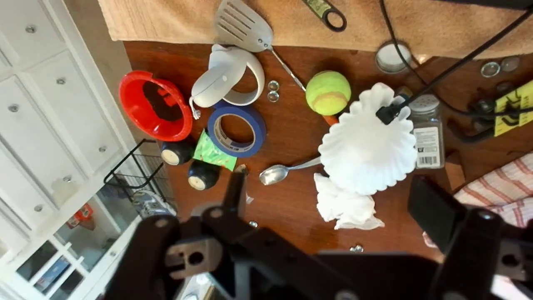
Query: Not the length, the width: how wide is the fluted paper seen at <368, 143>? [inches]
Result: about 6.4 inches
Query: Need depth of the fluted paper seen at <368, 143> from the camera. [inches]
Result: about 18.4 inches
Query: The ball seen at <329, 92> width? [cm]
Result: about 6.3 centimetres
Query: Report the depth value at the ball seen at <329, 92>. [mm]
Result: about 416 millimetres
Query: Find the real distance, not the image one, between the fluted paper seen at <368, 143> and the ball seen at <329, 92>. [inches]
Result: about 4.4 inches
